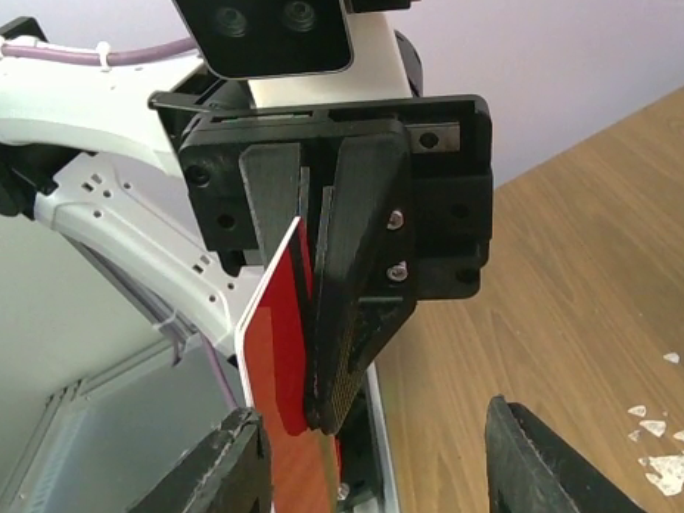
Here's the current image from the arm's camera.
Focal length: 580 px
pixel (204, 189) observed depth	19.0cm
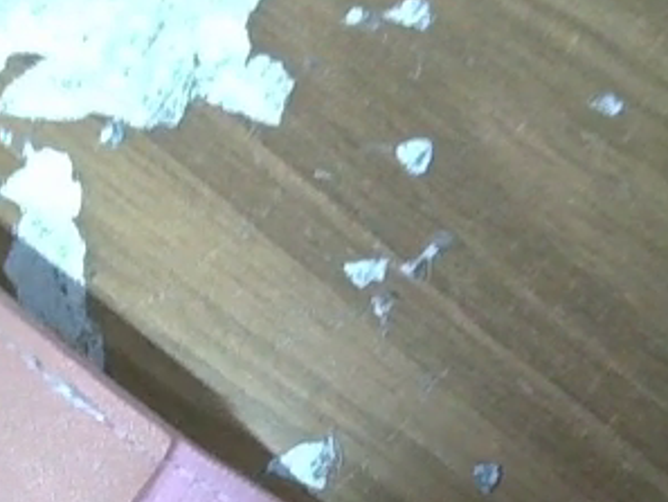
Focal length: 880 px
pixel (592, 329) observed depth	10.6cm
